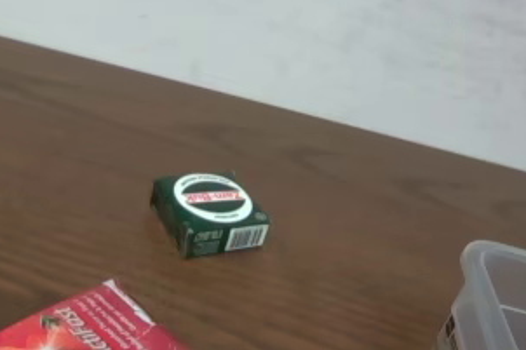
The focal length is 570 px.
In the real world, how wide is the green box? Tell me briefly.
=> I'd estimate 67 millimeters.
